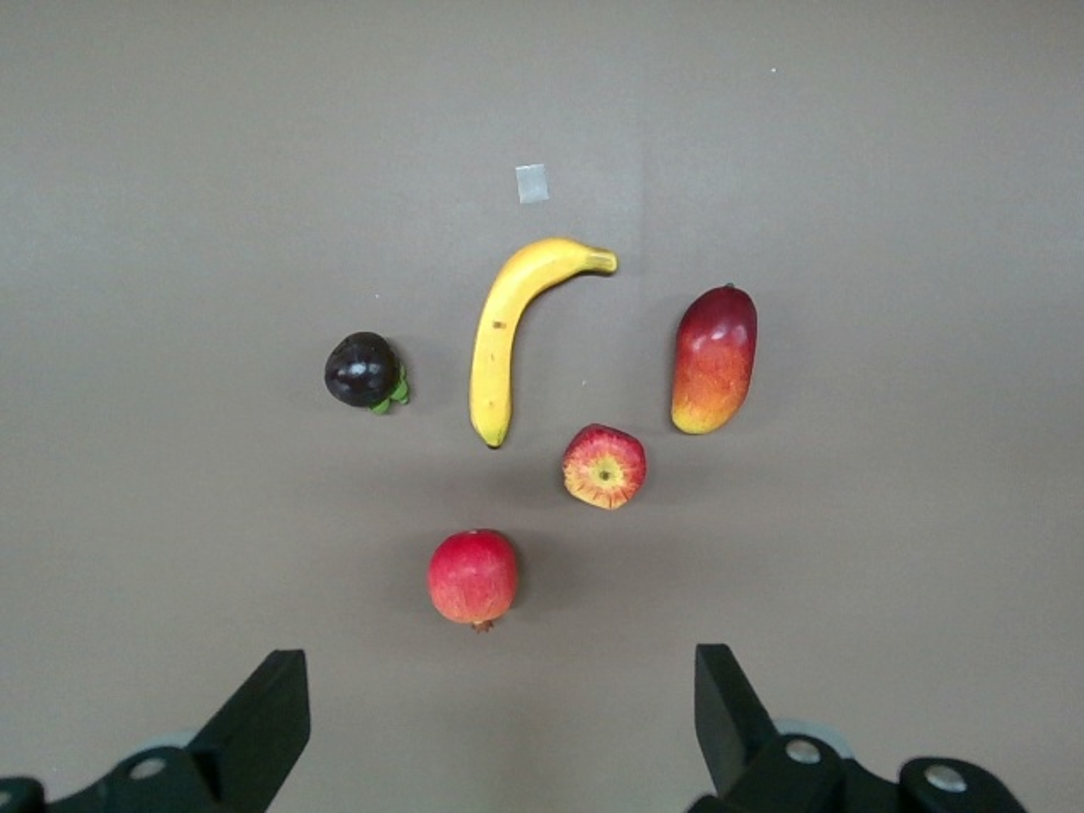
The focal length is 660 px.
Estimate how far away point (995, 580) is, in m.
0.58
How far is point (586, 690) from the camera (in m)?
0.61
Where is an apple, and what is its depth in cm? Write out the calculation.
Pixel: (603, 464)
Endpoints: (567, 452), (642, 482)
Apparent size = √((642 − 567)² + (482 − 452)²) = 81 px
Real size ≈ 6.5 cm
Depth = focal length × real size / apparent size = 660 × 6.5 / 81 = 53.0 cm
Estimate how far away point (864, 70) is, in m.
0.53
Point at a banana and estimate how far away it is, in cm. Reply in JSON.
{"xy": [544, 263], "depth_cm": 52.5}
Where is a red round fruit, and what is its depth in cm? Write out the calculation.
Pixel: (471, 566)
Endpoints: (473, 530), (473, 627)
Apparent size = 627 − 530 = 97 px
Real size ≈ 8.2 cm
Depth = focal length × real size / apparent size = 660 × 8.2 / 97 = 55.8 cm
